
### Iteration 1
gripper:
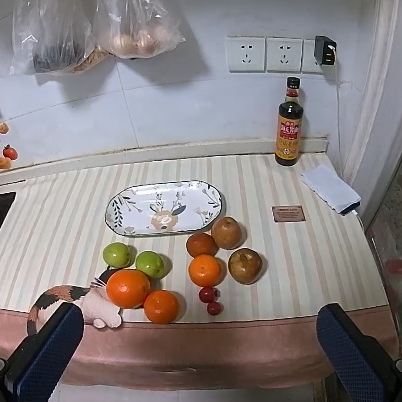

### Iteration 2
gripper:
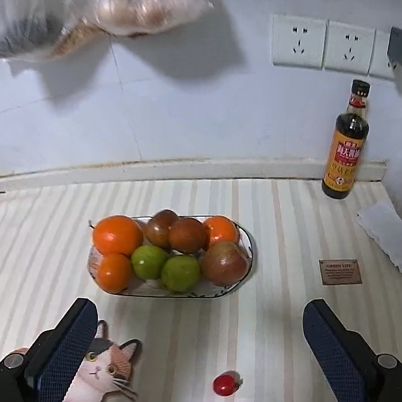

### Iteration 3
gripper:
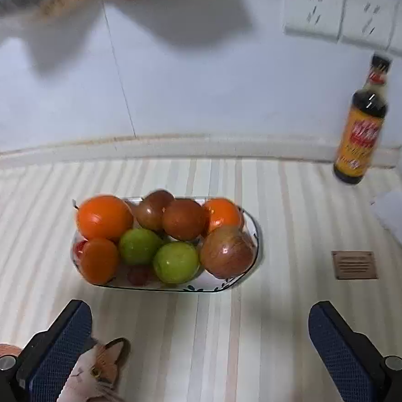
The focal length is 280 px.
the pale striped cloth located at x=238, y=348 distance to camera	32.5 cm
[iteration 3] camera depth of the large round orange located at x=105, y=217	37.3 cm
